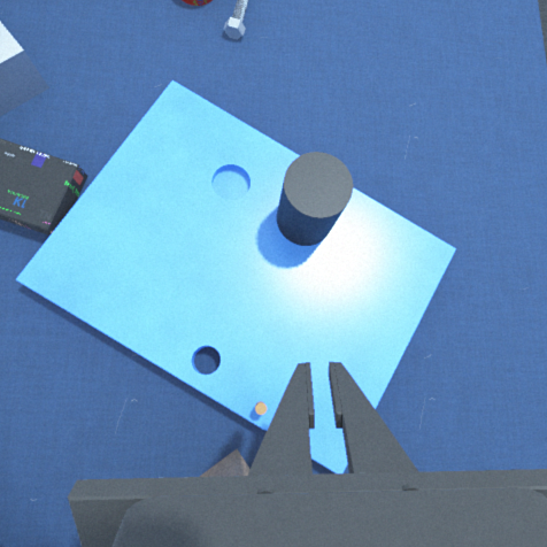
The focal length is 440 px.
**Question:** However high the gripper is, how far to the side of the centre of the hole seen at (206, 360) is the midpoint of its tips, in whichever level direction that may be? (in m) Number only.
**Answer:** 0.051

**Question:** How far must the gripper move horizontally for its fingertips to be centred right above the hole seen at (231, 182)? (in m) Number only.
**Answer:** 0.122

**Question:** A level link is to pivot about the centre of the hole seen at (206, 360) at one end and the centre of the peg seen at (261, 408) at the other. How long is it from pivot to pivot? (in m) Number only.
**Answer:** 0.041

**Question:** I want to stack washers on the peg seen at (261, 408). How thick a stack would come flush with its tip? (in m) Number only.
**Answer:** 0.013

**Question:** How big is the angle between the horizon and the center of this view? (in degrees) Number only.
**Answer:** 77

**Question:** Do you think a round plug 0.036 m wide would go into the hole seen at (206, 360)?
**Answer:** nope

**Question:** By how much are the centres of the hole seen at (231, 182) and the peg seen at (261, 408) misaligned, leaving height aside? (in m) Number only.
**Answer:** 0.137

